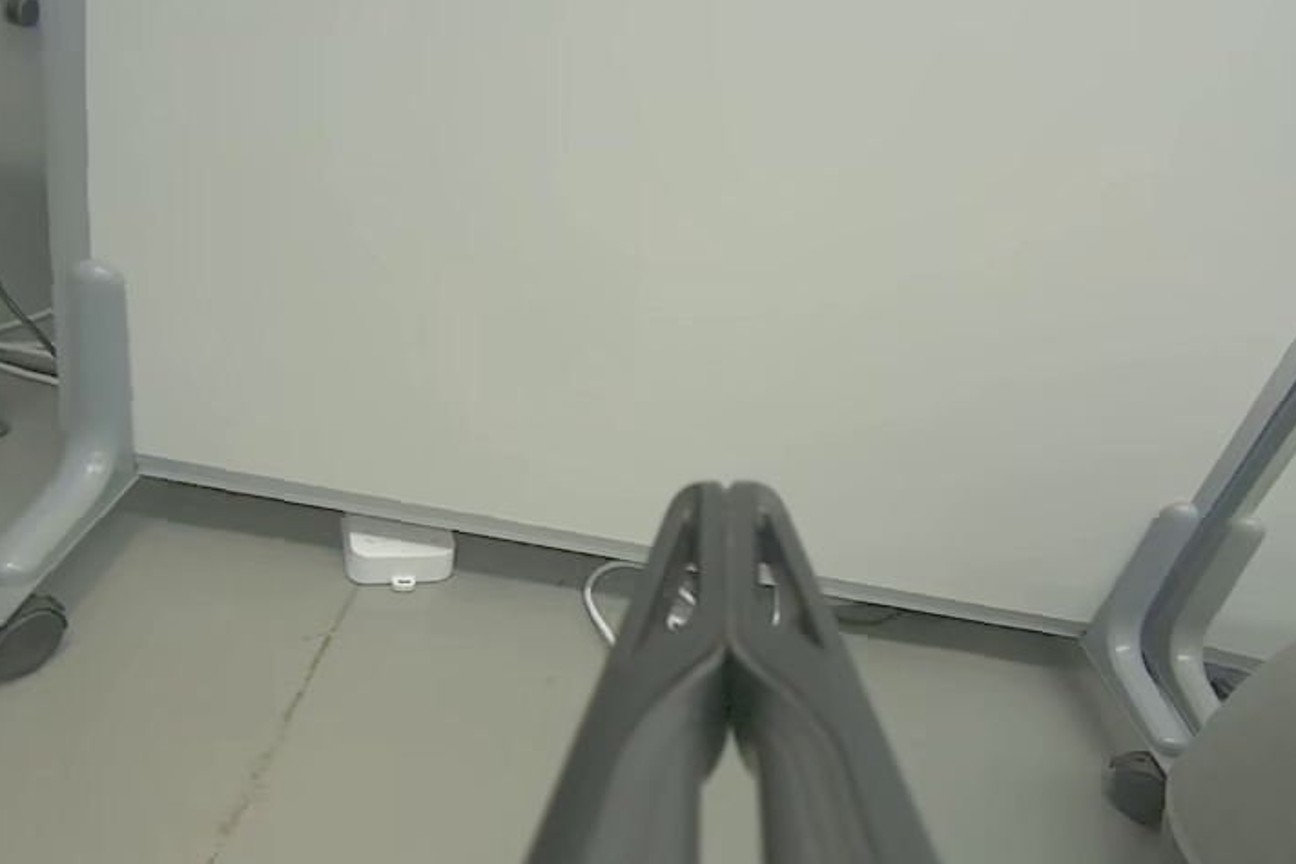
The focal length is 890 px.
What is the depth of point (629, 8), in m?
0.60
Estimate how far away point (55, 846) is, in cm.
53.2
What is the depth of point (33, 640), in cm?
62.1
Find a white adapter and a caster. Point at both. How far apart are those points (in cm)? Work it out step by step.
White adapter: at (398, 553), depth ≈ 80.5 cm
Caster: at (17, 644), depth ≈ 61.2 cm
Offset across the image ≈ 20.5 cm
Depth offset = 80.5 - 61.2 = 19.3 cm
Distance = √(offset across the image² + depth offset²) = √(20.5² + 19.3²) = 28.2 cm
